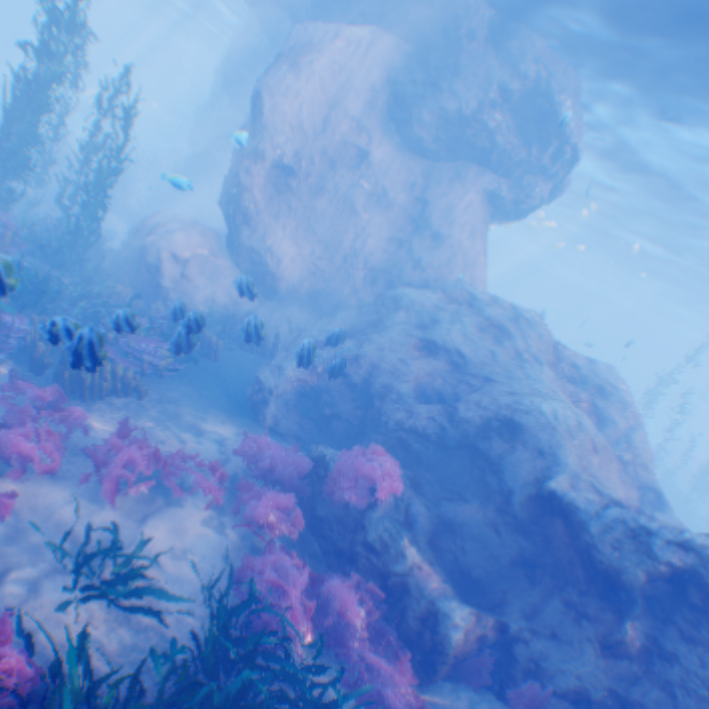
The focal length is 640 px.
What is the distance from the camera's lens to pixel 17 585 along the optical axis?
22.9 ft

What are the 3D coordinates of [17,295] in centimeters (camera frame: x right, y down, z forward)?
(-730, -123, 1344)

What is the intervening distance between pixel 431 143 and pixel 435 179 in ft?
3.55

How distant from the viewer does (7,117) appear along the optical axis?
1512cm

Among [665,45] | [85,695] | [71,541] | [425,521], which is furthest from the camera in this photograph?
[665,45]

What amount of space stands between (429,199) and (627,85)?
659 cm

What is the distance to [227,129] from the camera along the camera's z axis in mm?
34156

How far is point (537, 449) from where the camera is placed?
11.5 metres

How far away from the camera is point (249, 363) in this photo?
15.9 meters

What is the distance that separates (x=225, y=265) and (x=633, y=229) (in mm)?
28193

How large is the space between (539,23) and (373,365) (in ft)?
38.8

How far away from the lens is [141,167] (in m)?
37.5

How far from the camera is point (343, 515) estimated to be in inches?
407

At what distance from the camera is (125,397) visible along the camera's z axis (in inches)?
479

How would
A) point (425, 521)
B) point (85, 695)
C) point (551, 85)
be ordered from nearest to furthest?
point (85, 695) < point (425, 521) < point (551, 85)

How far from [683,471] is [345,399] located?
37126 millimetres

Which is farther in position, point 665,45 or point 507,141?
point 507,141

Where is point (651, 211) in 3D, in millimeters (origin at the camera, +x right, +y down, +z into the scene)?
(14122, -6674, 32703)

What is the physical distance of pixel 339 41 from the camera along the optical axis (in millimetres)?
19709

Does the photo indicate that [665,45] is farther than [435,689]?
Yes

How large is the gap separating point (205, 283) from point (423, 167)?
26.3ft

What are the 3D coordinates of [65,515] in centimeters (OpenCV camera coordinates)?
(-405, 227, 849)

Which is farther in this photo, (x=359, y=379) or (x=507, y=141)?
(x=507, y=141)
